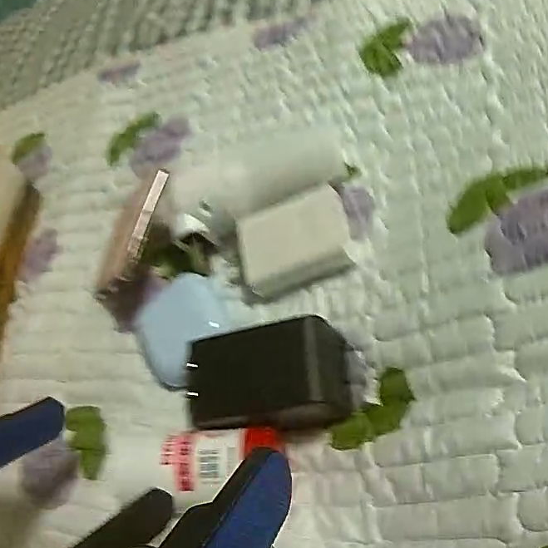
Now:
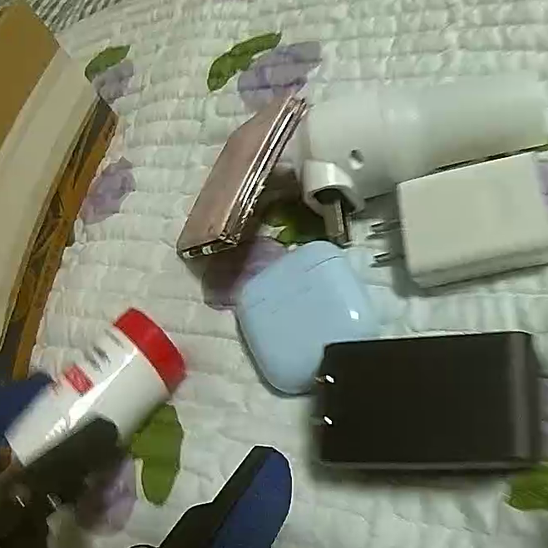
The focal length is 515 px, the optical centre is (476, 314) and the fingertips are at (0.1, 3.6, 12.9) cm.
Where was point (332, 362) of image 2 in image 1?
[193, 354]
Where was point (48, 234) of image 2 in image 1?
out of view
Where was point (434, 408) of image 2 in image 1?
[259, 375]
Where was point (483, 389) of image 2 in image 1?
[289, 358]
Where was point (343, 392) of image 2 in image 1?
[201, 374]
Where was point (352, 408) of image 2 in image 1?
[207, 384]
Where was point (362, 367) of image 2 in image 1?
[212, 355]
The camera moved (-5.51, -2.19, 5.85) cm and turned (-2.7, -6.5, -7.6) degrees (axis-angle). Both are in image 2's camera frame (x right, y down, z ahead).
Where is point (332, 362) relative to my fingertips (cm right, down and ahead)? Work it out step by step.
In image 1: (193, 354)
Lens distortion: too large to triangulate
Estimated depth ≈ 14.9 cm
Right of the camera ≈ -4.3 cm
Down from the camera ≈ 1.5 cm
Offset = (right, down, depth) - fingertips = (-4.3, 1.5, 14.9) - (0.1, 3.6, 12.9) = (-4.4, -2.1, 2.0) cm
Would closing now pinch that exact spot? no
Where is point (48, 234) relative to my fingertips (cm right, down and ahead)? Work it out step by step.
In image 1: out of view, so can't triangulate
Estimated depth ≈ 19.4 cm
Right of the camera ≈ -22.1 cm
Down from the camera ≈ -4.1 cm
Offset = (right, down, depth) - fingertips = (-22.1, -4.1, 19.4) - (0.1, 3.6, 12.9) = (-22.2, -7.7, 6.5) cm
Would closing now pinch that exact spot? no
